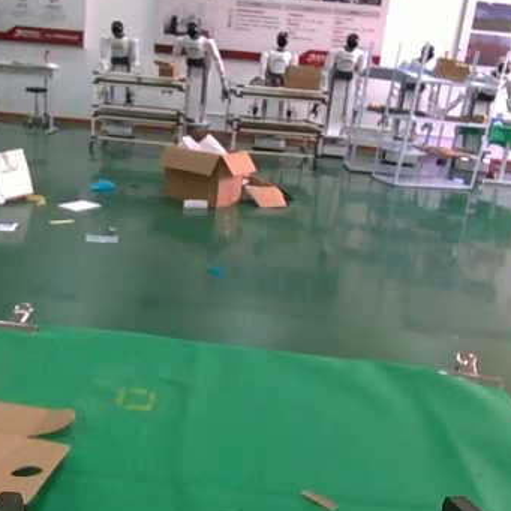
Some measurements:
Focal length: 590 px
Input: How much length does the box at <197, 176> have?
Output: Roughly 58 centimetres.
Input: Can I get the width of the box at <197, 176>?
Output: That'd be about 33 centimetres.
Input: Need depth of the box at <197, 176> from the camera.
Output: Maybe 426 centimetres.
